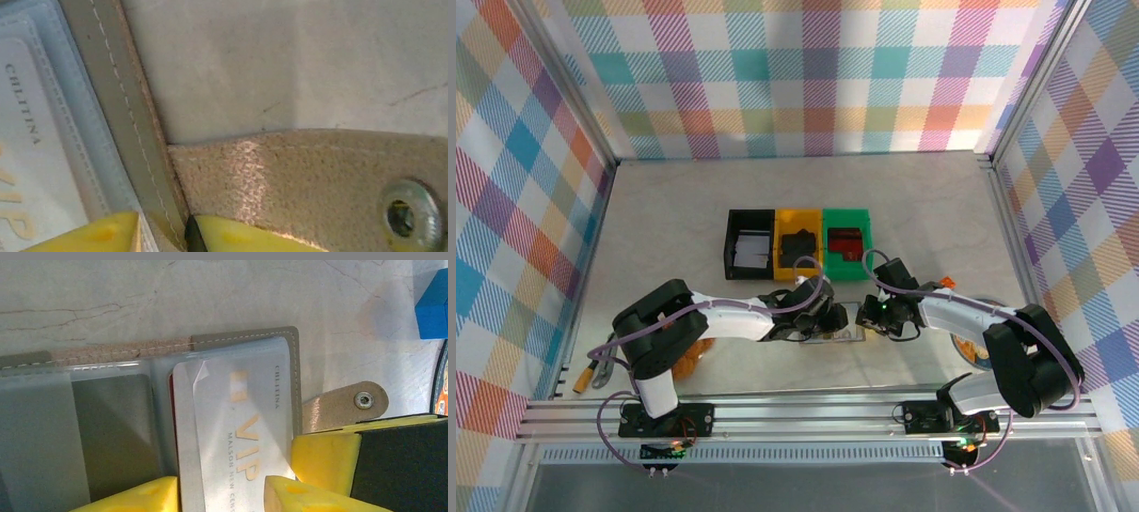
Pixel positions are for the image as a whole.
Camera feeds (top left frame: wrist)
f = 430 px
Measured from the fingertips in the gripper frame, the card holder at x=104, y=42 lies twelve millimetres left, forty-two millimetres up and six millimetres forward.
